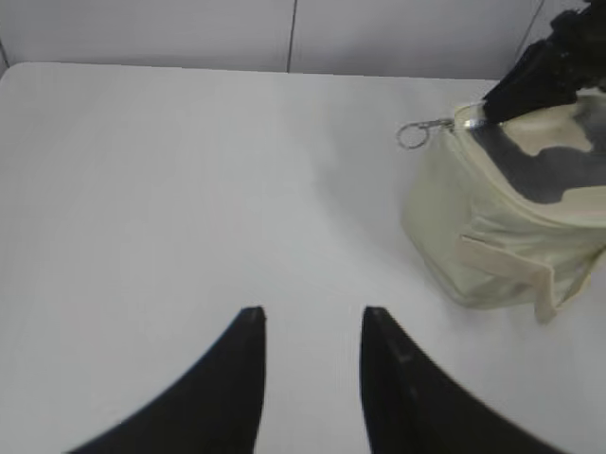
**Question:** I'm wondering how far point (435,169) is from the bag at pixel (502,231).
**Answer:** 8.5 centimeters

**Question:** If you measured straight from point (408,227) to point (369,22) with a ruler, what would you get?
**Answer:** 32.7 centimeters

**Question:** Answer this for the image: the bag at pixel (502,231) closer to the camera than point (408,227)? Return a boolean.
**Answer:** true

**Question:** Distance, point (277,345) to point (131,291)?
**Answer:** 13.5 centimeters

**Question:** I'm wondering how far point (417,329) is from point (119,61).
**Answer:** 51.5 centimeters

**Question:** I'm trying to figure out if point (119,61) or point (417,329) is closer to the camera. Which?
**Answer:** point (417,329)

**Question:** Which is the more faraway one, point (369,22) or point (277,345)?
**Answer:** point (369,22)

